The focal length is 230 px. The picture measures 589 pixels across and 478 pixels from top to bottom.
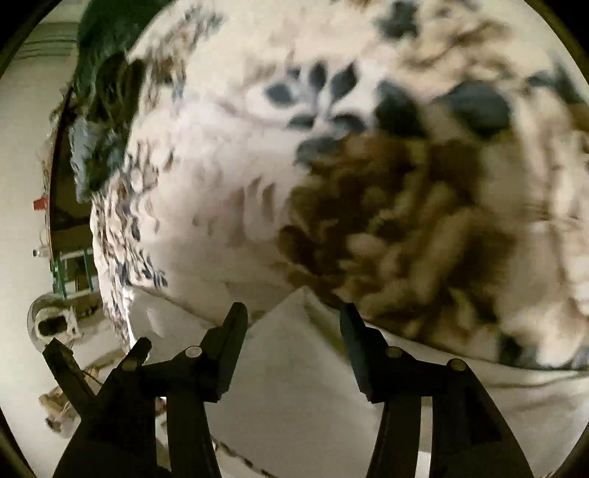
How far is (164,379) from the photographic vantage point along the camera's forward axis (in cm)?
5.9

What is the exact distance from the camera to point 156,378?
0.058 meters

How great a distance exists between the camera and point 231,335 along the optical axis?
0.089m

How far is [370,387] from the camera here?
0.201 feet

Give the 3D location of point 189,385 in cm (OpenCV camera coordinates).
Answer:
(-3.3, 4.4, 5.7)

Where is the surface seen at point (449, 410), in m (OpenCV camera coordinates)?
(0.049, 0.050, 0.043)

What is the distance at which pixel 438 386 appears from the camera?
53mm

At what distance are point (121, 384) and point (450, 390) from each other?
11.2cm

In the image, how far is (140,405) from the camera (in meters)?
0.047

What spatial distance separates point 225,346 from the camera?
0.266 feet

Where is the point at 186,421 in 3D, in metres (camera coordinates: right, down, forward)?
(-0.029, 0.047, 0.043)

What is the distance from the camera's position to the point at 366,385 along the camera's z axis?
6.5cm

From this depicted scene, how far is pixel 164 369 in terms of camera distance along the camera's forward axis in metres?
0.063
